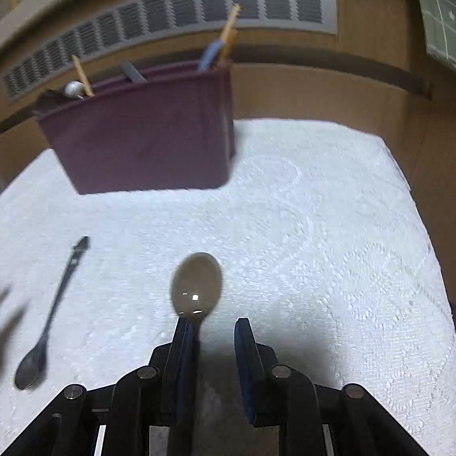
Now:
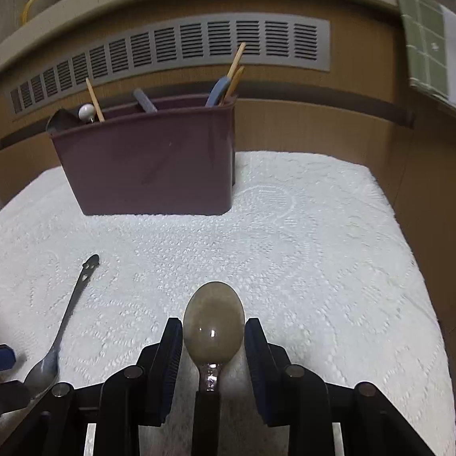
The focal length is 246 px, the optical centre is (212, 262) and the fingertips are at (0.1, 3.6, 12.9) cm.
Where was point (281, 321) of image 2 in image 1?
[276, 311]
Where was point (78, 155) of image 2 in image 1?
[67, 134]
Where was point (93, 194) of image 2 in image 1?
[86, 172]
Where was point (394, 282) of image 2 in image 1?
[408, 269]
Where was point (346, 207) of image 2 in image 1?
[357, 181]
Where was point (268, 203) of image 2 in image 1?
[270, 174]
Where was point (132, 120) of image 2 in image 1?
[119, 93]
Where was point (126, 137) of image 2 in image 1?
[112, 111]
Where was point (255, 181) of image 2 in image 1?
[257, 151]
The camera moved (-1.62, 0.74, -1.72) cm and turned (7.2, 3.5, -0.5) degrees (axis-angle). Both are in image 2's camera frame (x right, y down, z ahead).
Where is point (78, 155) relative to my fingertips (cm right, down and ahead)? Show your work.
Same point in image 1: (67, 134)
Lens distortion: too large to triangulate
Depth ≈ 20.1 cm
Right of the camera ≈ -13.3 cm
Down from the camera ≈ -10.7 cm
Offset = (right, down, depth) − fingertips = (-13.3, -10.7, 20.1) − (0.1, 3.6, 12.9) = (-13.4, -14.3, 7.2) cm
Between the fingers? no
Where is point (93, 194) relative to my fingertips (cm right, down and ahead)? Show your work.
Same point in image 1: (86, 172)
Lens distortion: too large to triangulate
Depth ≈ 23.6 cm
Right of the camera ≈ -12.8 cm
Down from the camera ≈ -7.3 cm
Offset = (right, down, depth) − fingertips = (-12.8, -7.3, 23.6) − (0.1, 3.6, 12.9) = (-12.9, -10.9, 10.7) cm
Between the fingers? no
